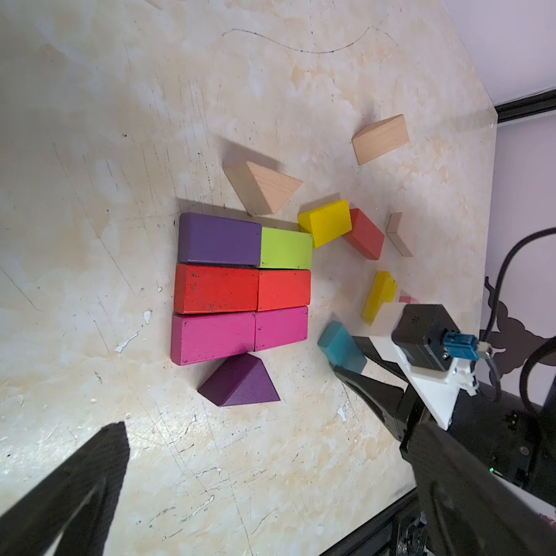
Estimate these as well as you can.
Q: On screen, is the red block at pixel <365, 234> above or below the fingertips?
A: In the photo, the red block at pixel <365, 234> is above the fingertips.
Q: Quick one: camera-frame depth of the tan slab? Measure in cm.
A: Maybe 39.5 cm.
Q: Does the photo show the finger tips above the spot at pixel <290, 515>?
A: Yes.
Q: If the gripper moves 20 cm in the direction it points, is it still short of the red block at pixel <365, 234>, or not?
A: yes
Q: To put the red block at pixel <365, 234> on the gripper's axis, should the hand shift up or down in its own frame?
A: You'd move down.
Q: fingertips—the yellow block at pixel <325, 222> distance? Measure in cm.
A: Looks like 21.6 cm.
